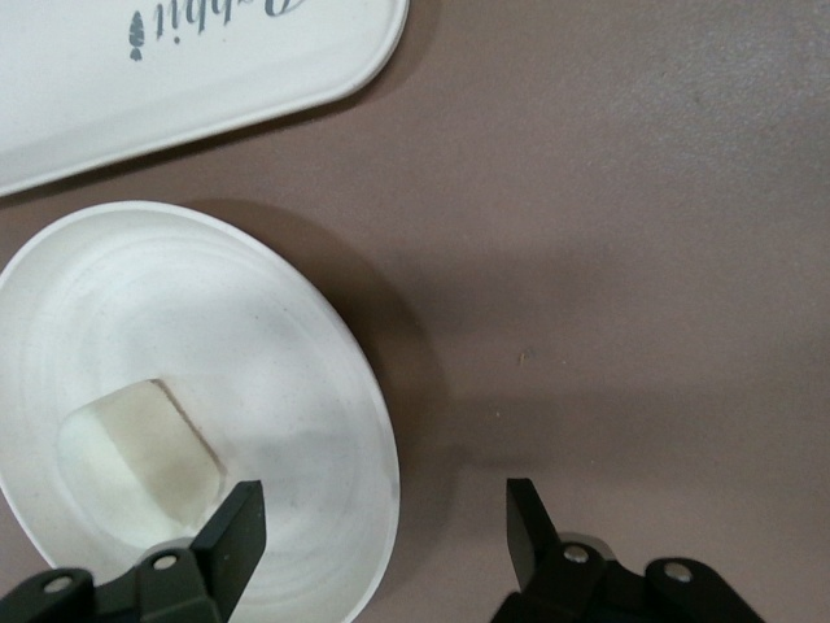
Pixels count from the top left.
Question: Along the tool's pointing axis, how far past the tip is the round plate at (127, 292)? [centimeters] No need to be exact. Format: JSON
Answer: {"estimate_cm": 6}

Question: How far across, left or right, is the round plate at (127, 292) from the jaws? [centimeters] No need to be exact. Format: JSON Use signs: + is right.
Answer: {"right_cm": -11}

